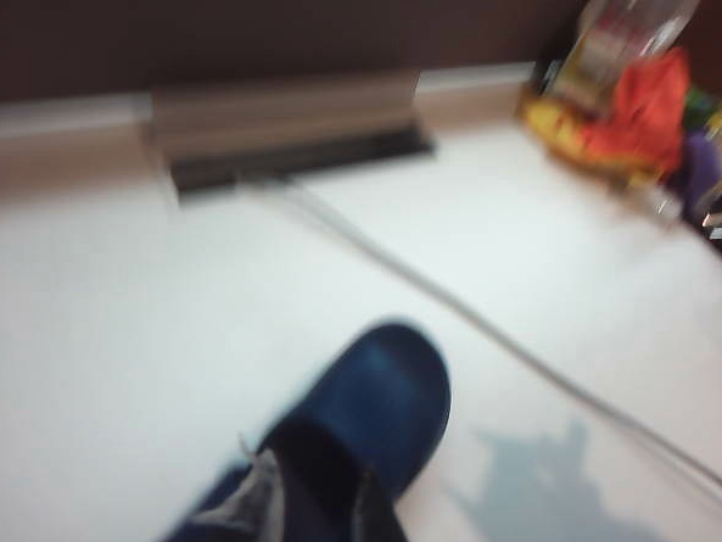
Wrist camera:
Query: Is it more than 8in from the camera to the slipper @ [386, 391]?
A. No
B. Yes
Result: B
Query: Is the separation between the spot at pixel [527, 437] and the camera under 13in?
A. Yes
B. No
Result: B
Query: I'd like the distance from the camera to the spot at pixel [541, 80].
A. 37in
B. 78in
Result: A
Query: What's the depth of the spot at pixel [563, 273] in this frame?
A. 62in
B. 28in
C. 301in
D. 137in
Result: B
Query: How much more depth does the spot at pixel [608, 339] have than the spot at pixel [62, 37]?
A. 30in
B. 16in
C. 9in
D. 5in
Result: D
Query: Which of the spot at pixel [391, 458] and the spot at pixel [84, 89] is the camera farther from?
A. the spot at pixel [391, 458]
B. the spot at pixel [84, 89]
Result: B
